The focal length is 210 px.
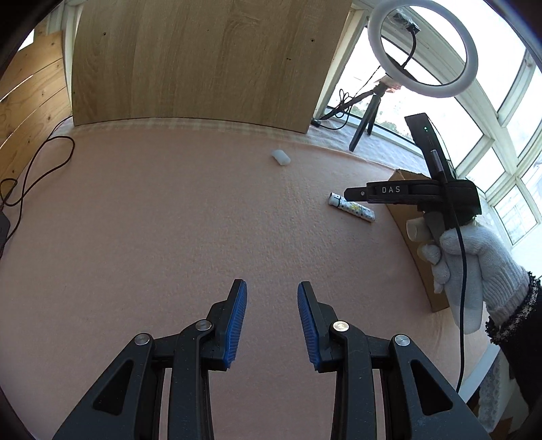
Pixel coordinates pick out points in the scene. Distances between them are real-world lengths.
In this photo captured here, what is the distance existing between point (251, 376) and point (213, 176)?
0.251 m

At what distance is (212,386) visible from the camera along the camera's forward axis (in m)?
0.143

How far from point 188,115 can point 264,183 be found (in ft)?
0.760

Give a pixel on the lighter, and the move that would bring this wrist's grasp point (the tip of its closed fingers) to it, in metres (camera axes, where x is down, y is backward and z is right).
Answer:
[352, 208], offset (-0.069, -0.171, 0.123)

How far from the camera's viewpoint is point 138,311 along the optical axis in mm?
160

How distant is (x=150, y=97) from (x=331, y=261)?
17.14 inches

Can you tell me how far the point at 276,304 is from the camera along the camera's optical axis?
20.3 centimetres

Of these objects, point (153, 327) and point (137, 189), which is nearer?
point (153, 327)

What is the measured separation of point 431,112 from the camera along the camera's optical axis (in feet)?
1.695

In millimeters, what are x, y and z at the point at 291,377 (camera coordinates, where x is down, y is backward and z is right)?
(141, -164, 18)

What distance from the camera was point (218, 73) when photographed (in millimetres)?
296

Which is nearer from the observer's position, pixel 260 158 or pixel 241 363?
pixel 241 363

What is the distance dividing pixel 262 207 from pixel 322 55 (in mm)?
330

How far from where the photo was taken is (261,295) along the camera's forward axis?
0.671 feet

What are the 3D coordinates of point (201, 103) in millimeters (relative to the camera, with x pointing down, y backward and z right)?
(-249, -335, -138)

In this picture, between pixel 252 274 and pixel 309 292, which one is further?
pixel 252 274

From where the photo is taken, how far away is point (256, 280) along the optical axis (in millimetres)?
213

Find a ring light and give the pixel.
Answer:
[423,47]

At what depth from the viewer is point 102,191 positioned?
21.3 centimetres
